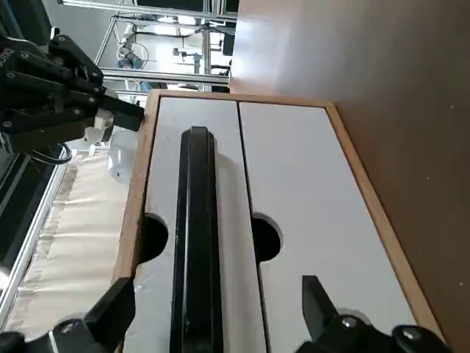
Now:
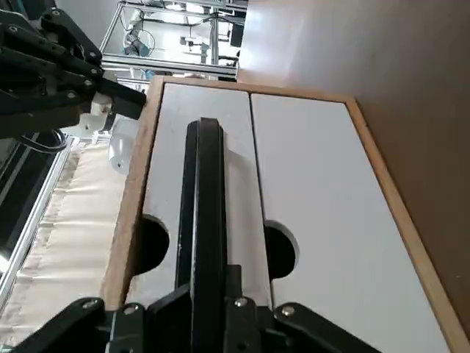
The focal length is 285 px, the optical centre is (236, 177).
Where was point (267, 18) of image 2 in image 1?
[256, 29]
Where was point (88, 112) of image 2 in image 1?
[92, 126]
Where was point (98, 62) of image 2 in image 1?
[100, 81]
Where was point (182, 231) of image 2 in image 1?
[179, 224]
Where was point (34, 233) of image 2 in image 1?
[35, 246]
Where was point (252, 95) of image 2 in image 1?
[241, 103]
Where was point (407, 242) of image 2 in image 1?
[379, 230]
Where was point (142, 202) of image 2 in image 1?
[144, 202]
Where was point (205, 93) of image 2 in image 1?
[197, 105]
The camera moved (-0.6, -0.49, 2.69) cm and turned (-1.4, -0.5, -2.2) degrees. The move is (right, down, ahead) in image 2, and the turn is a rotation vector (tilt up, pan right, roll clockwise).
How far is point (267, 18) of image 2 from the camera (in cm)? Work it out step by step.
Same point in image 1: (256, 29)
Lens distortion: small
Corrected for the turn = (256, 29) rotated by (1.4, 0.5, 2.2) degrees = (265, 21)
Disparity in y = 21 - 18 = 3 px, too small to triangulate
Depth by eye ≈ 76.6 cm
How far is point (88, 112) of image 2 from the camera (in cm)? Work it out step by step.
Same point in image 1: (92, 126)
Lens distortion: small
Corrected for the turn = (92, 126) rotated by (1.4, 0.5, 2.2) degrees = (97, 114)
Disparity in x = 97 - 88 = 9 px, too small to triangulate
Depth by eye ≈ 23.9 cm
